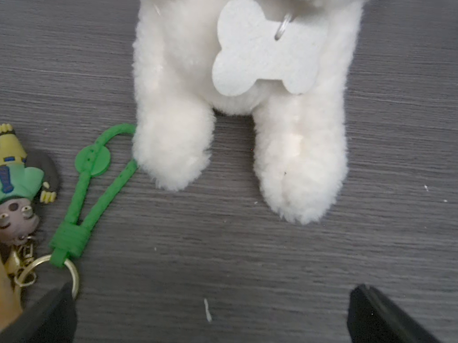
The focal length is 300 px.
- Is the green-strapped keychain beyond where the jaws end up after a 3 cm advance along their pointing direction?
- yes
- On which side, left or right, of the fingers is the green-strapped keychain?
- left
